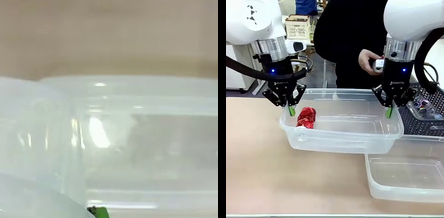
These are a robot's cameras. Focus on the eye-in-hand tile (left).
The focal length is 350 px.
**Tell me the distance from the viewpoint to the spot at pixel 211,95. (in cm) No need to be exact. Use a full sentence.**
The range from the camera to the spot at pixel 211,95 is 25 cm.

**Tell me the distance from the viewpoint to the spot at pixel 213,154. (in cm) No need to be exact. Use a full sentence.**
The range from the camera to the spot at pixel 213,154 is 38 cm.

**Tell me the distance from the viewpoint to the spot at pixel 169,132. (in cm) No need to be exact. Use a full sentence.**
The range from the camera to the spot at pixel 169,132 is 36 cm.

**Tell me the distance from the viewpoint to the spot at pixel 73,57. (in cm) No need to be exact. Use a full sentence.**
The range from the camera to the spot at pixel 73,57 is 31 cm.

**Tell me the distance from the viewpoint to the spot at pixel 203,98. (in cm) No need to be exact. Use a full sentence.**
The range from the camera to the spot at pixel 203,98 is 24 cm.

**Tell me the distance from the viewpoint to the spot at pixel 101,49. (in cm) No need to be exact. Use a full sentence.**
The range from the camera to the spot at pixel 101,49 is 31 cm.

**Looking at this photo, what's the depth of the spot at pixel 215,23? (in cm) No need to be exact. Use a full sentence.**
The z-distance from the camera to the spot at pixel 215,23 is 31 cm.

